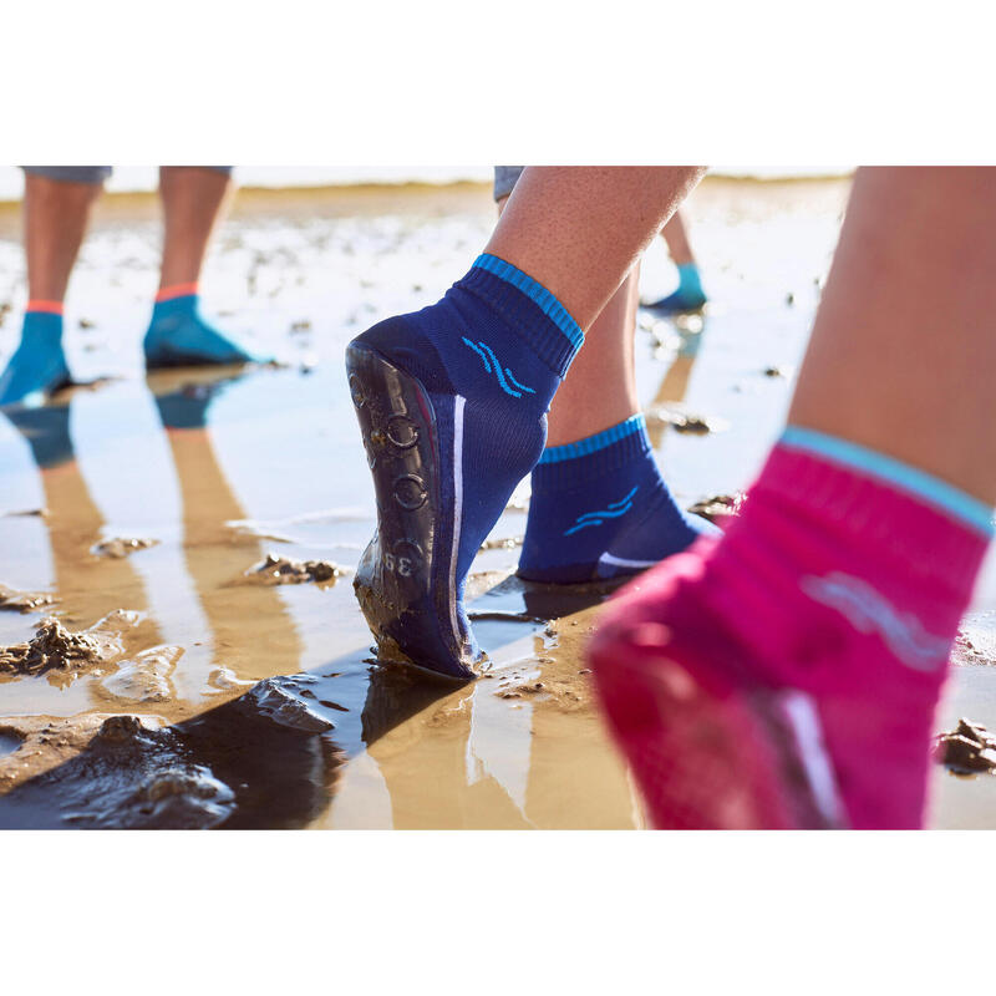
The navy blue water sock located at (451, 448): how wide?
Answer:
10.8cm
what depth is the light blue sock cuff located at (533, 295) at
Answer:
107.1cm
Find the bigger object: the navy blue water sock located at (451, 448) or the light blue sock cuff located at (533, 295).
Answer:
the navy blue water sock
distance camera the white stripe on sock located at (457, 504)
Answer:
111.1cm
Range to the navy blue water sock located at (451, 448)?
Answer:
109.8cm
